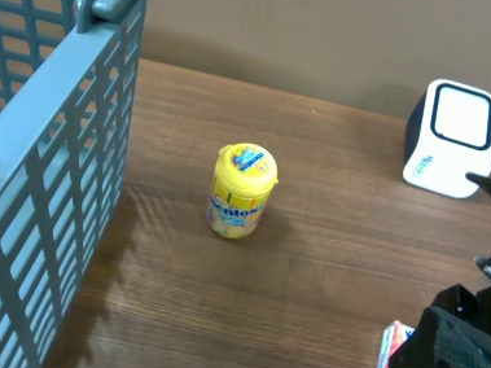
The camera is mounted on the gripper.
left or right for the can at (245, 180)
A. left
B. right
B

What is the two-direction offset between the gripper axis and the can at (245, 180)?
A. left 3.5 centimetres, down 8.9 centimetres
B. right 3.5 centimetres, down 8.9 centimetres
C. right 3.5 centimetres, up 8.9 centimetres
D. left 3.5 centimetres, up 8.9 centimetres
B

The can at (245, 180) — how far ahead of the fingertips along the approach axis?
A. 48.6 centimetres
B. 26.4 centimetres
B

